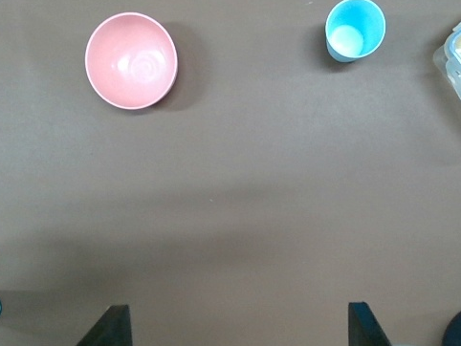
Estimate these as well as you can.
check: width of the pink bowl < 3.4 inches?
nope
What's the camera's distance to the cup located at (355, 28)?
21.3 inches
